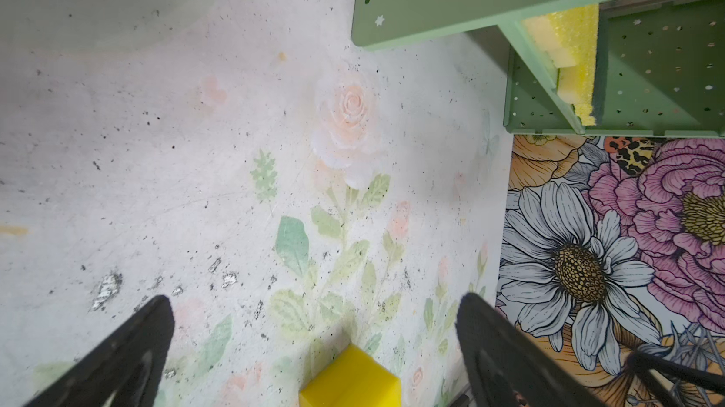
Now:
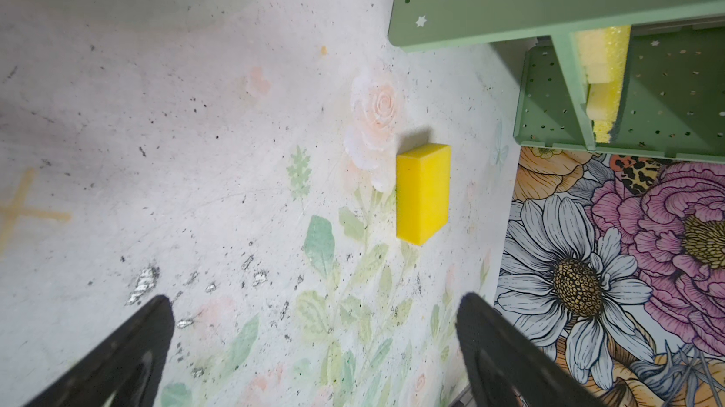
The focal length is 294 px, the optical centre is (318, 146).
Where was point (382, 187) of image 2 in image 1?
[358, 185]
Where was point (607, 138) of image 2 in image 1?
[592, 120]
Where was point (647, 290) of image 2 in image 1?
[650, 271]
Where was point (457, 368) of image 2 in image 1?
[458, 361]
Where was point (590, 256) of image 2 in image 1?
[590, 241]
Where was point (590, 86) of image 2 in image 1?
[559, 70]
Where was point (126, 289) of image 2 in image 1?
[89, 295]
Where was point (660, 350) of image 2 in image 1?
[667, 332]
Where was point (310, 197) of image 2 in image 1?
[278, 198]
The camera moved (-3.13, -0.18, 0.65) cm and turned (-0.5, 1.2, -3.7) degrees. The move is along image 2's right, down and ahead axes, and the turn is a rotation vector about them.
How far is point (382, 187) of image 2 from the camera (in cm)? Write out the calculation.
Match in image 1: (358, 185)
Lens distortion: small
With the camera's turn undone = (358, 185) rotated by (0.5, -1.2, 3.7) degrees = (349, 185)
Disparity in x = 349 - 382 = -33 px
Pixels from centre = 349 - 318 = 31 px
Depth = (focal length * move right - pixels from centre * move ahead) / disparity = (294 * (-3.13) - 31 * 0.65) / (-33) = (-920.22 - 20.15) / (-33) = -940.37 / (-33) = 28.5 cm
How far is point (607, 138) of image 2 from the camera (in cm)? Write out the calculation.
Match in image 1: (592, 120)
Lens distortion: small
With the camera's turn undone = (592, 120) rotated by (0.5, -1.2, 3.7) degrees = (582, 135)
Disparity in x = 582 - 607 = -25 px
Pixels from centre = 582 - 318 = 264 px
Depth = (focal length * move right - pixels from centre * move ahead) / disparity = (294 * (-3.13) - 264 * 0.65) / (-25) = (-920.22 - 171.6) / (-25) = -1091.82 / (-25) = 43.7 cm
